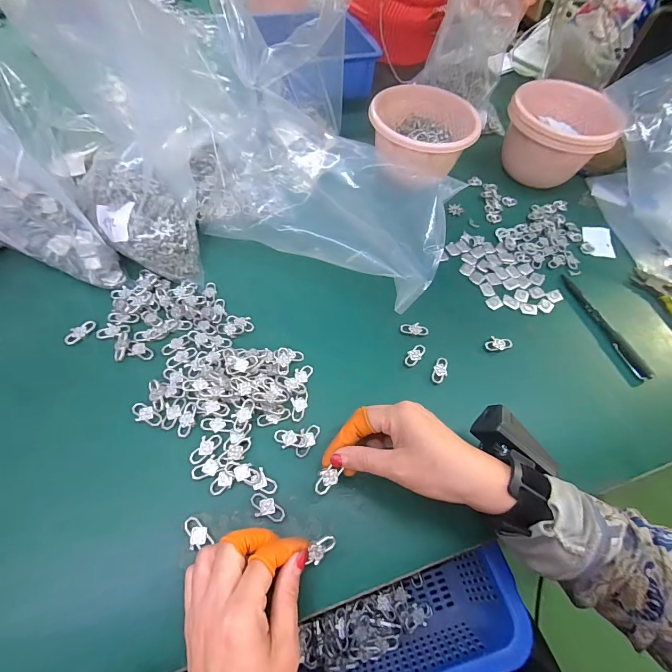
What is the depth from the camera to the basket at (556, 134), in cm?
52.5
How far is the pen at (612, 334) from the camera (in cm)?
42.0
